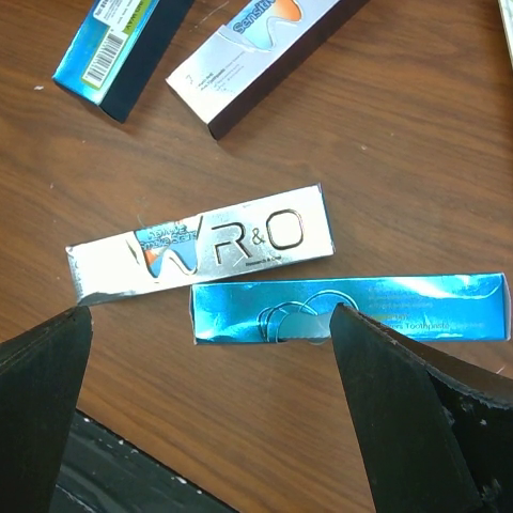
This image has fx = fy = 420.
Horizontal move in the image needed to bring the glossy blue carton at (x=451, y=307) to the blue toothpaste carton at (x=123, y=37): left.
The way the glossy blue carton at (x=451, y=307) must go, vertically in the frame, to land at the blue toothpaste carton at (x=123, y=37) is up.
